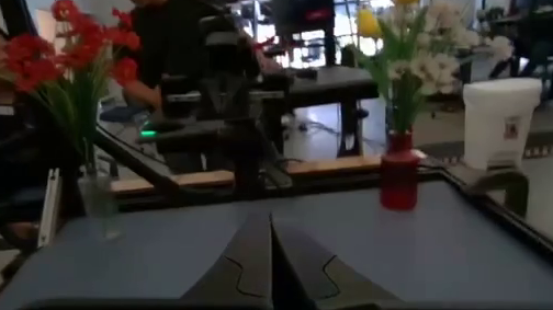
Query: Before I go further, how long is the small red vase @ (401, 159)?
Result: 128 mm or so.
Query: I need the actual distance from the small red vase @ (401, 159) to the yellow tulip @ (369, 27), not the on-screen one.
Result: Close to 212 mm.
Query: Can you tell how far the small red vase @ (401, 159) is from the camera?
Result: 572 mm or so.
